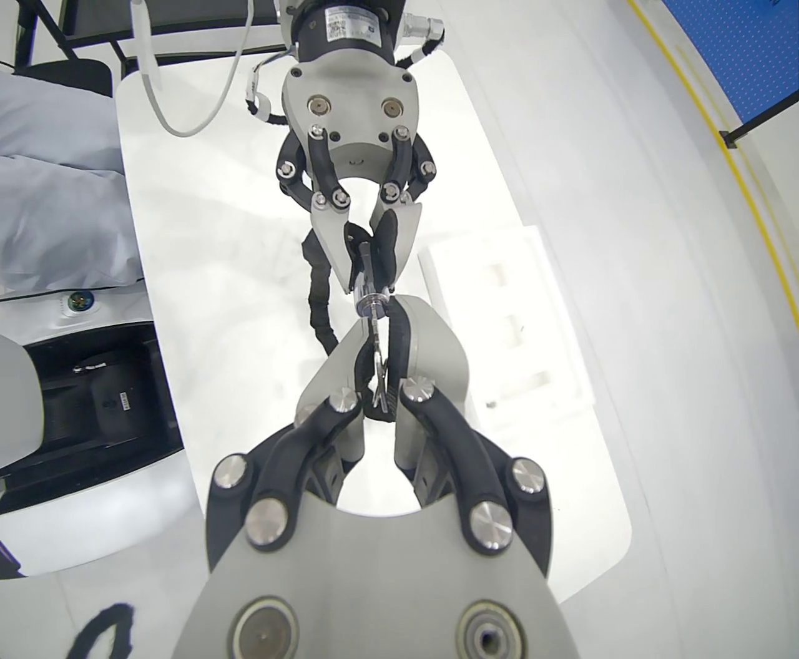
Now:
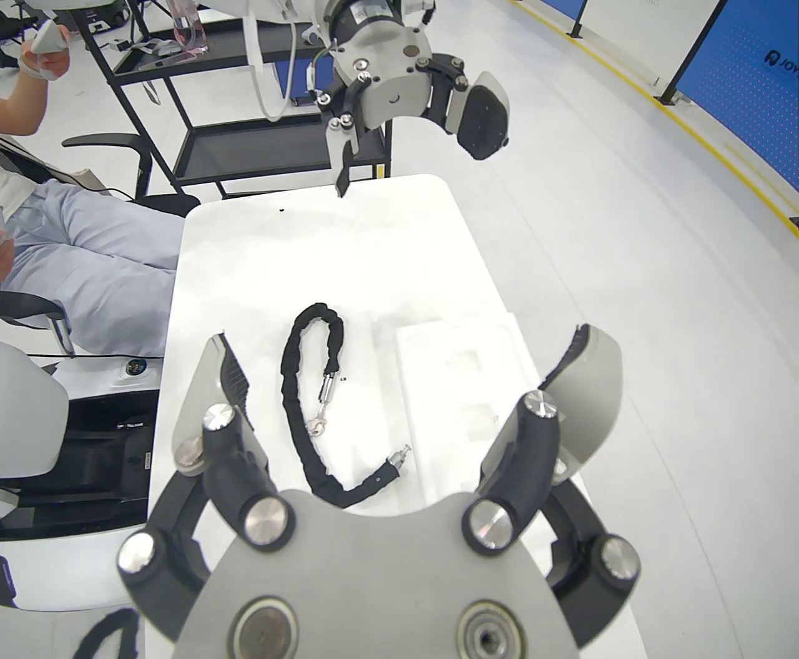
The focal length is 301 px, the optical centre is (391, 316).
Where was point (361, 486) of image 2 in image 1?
hidden
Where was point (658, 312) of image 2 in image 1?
[602, 218]
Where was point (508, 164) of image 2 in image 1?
[475, 39]
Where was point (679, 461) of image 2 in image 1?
[604, 344]
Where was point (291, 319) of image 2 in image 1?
[301, 234]
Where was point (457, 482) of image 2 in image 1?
[495, 385]
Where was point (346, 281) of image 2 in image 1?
[357, 187]
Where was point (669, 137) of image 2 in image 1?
[630, 31]
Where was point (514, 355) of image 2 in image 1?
[536, 268]
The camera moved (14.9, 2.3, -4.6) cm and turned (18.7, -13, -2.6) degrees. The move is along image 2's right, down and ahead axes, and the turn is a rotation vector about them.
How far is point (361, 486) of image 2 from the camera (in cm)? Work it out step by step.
Match in image 1: hidden, so can't triangulate
Depth ≈ 39.4 cm
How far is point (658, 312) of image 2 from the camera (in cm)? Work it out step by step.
Match in image 1: (602, 218)
Lens distortion: too large to triangulate
Depth ≈ 123.8 cm
